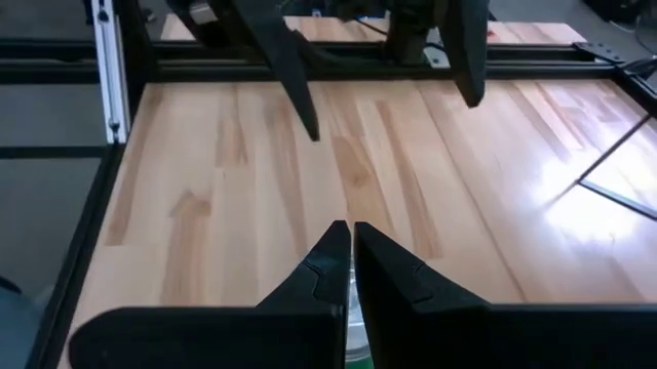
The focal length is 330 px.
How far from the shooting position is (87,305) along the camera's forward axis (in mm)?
262

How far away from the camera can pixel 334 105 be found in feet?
1.462

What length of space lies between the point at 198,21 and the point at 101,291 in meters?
0.231

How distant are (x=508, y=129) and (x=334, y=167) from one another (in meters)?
0.251

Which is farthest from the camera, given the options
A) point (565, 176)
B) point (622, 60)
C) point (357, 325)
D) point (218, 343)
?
point (622, 60)

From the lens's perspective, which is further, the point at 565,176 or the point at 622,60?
the point at 622,60

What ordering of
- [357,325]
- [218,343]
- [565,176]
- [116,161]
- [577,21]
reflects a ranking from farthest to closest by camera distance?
[577,21] > [565,176] > [116,161] > [357,325] > [218,343]

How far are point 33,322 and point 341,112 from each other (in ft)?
1.191

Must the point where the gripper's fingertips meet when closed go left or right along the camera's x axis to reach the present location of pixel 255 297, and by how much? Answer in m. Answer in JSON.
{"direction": "left", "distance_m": 0.070}

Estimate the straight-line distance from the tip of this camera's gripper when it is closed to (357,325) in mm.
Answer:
189

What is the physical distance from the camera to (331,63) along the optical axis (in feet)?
1.525

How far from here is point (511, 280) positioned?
0.309m

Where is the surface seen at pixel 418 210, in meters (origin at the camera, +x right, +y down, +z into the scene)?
(0.095, 0.030, 0.349)

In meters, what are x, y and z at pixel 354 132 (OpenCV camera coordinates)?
(0.034, -0.061, 0.416)

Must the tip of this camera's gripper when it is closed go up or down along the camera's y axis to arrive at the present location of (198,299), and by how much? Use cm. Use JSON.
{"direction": "down", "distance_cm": 7.9}

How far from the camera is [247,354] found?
0.038 meters

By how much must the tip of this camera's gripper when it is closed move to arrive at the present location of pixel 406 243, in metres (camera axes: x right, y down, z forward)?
(0.066, 0.041, 0.215)

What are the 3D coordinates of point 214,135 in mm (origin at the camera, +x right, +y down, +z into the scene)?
(-132, -54, 390)

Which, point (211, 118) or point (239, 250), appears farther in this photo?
point (211, 118)

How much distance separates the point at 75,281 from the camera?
0.272m

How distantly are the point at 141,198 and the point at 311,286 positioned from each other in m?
0.318

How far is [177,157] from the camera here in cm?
36.5

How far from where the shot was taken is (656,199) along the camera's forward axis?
391 mm

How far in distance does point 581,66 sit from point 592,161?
0.712 feet

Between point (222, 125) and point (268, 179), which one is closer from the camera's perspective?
point (268, 179)

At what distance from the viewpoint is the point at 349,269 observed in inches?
2.93

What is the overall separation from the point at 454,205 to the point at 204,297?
10.26 inches
